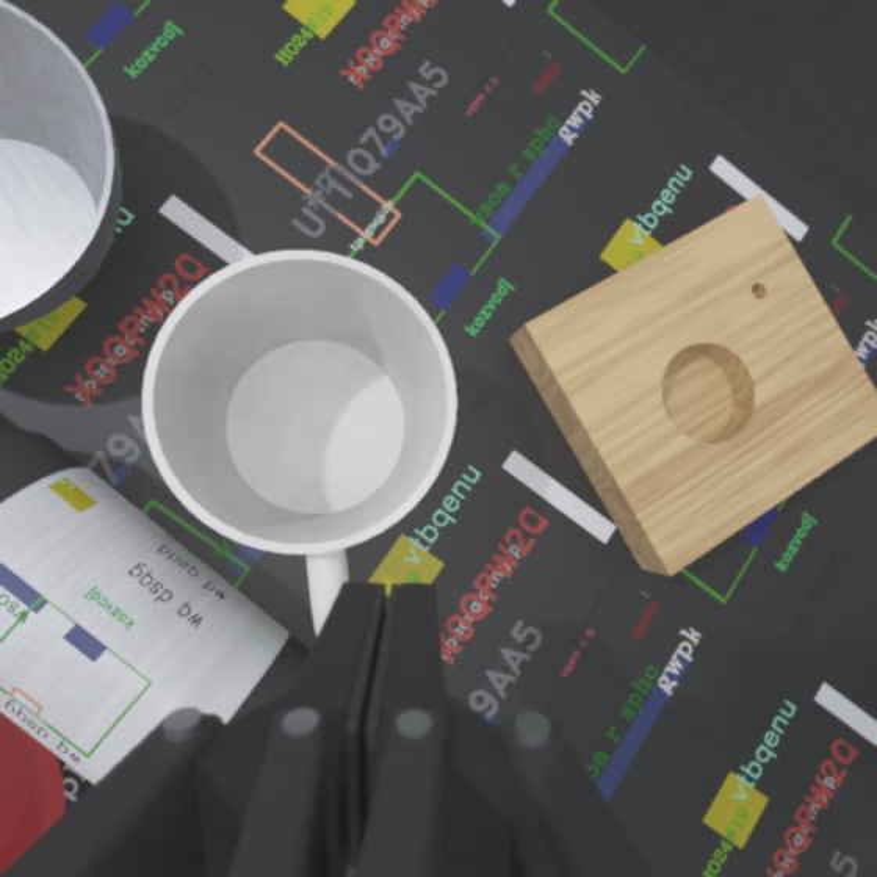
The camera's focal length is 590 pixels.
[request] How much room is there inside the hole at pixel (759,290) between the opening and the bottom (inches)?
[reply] 0.2 inches
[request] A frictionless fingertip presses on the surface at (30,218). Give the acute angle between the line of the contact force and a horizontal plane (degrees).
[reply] 90°
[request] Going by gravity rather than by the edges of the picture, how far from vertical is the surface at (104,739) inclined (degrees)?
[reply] 71°
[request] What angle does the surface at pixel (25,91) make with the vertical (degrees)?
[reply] 29°
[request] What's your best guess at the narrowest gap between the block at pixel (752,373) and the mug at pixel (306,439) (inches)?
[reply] 1.7 inches
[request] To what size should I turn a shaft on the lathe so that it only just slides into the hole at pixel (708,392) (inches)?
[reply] 1.5 inches
